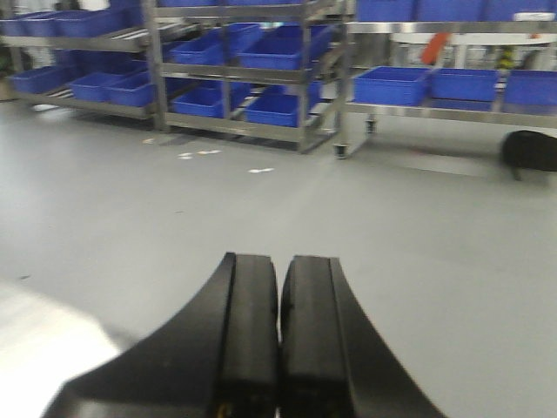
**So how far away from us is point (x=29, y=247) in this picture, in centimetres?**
Somewhere near 192.4 cm.

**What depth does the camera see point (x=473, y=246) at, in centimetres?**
It's about 189.3 cm away.

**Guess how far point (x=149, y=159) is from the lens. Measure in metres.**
Roughly 2.938 m.

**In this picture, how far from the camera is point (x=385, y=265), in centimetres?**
It's 180.4 cm away.

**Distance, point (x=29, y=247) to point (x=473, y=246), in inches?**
Roughly 77.3 in.

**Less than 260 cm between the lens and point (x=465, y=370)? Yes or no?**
yes

